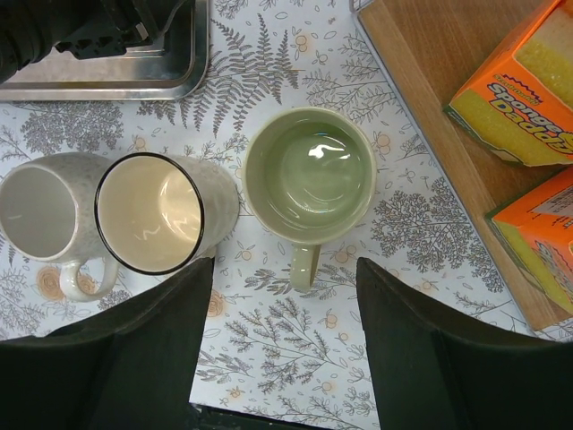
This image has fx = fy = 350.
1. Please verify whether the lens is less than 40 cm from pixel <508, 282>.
Yes.
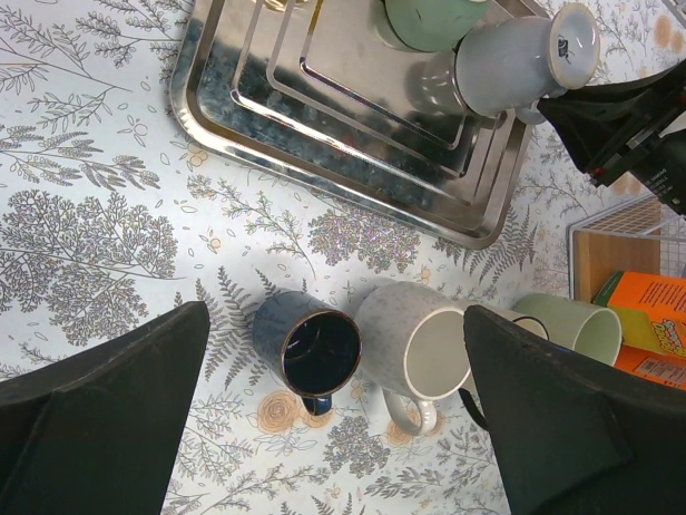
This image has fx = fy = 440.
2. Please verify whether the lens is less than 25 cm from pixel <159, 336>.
Yes.
